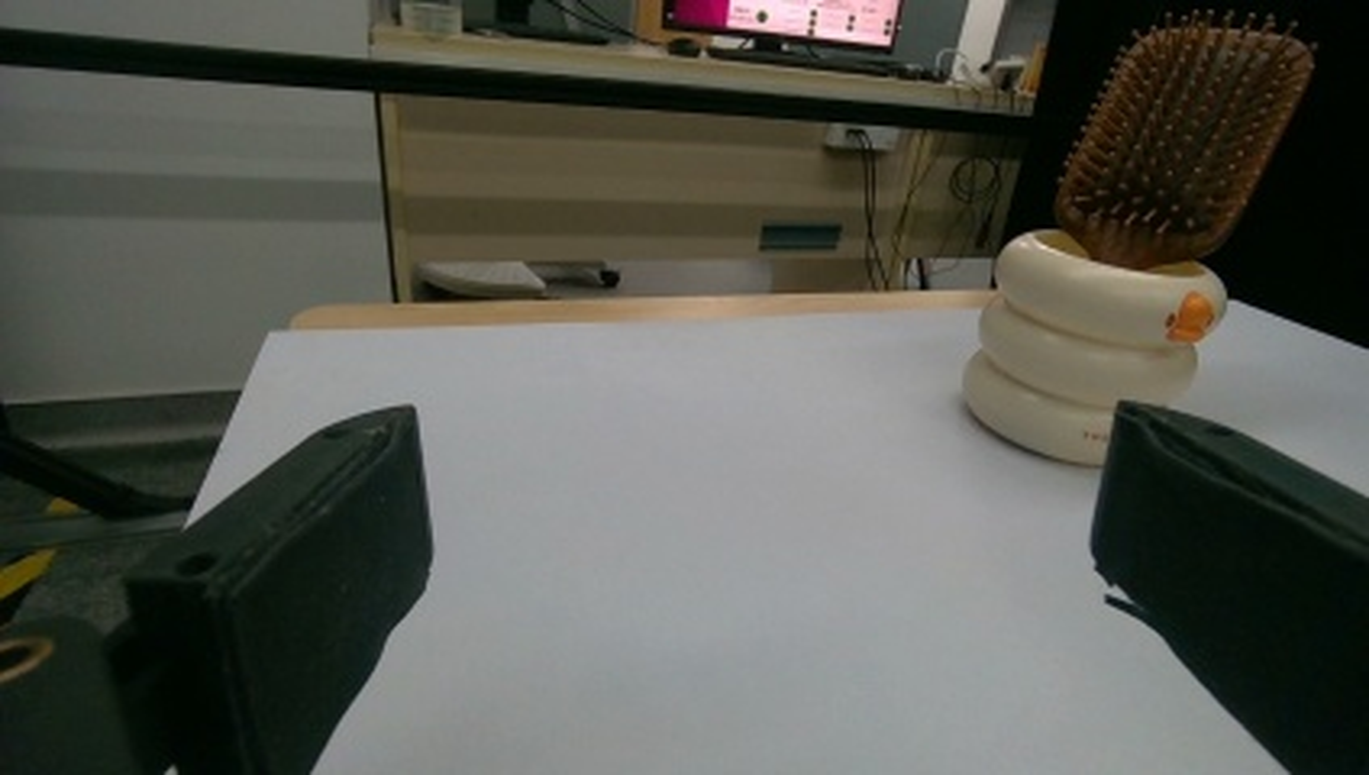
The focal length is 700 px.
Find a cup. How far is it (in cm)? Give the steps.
Position in the image: (1086, 356)
Endpoints: (1059, 460), (1116, 268)
Apparent size = √((1116 - 1059)² + (460 - 268)²) = 200 px
True size ≈ 9.6 cm
Distance from the camera = focal length × true size / apparent size = 700 × 9.6 / 200 = 33.6 cm
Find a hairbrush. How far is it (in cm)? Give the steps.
Position in the image: (1186, 137)
Endpoints: (1100, 97), (1261, 178)
Apparent size = √((1261 - 1100)² + (178 - 97)²) = 180 px
True size ≈ 8.6 cm
Distance from the camera = focal length × true size / apparent size = 700 × 8.6 / 180 = 33.4 cm
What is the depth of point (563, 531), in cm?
27.1
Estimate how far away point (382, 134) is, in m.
1.268
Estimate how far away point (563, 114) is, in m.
1.367
